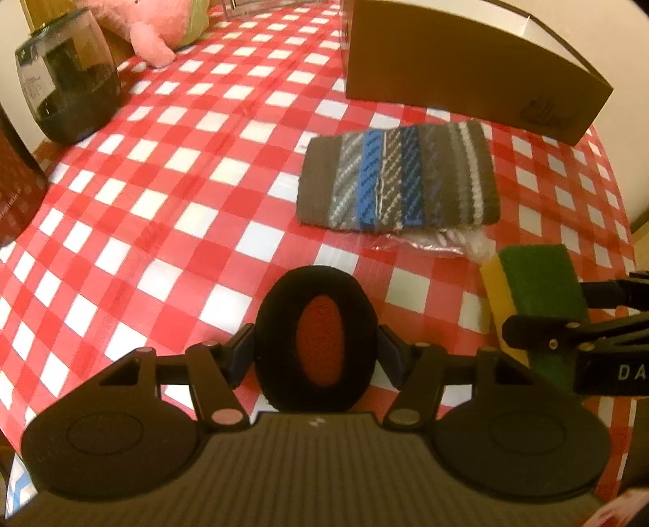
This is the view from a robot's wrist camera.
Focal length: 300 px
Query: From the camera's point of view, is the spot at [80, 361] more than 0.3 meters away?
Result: no
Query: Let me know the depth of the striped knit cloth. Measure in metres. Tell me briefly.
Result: Maybe 0.20 meters.
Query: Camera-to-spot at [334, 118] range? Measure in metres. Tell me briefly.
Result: I'd say 0.27 meters.
